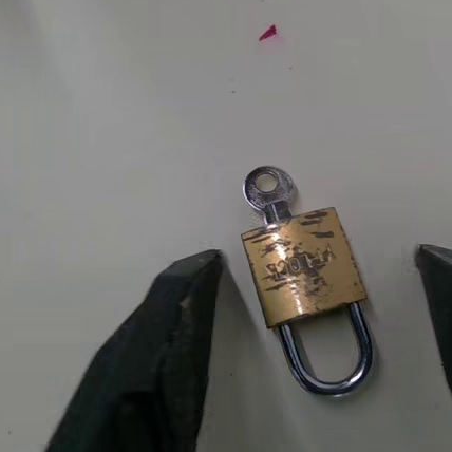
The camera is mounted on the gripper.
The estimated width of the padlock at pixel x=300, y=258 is 2.5 centimeters.
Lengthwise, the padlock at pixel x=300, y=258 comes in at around 6.0 centimeters.
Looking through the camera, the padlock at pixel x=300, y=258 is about 9.9 centimeters away.
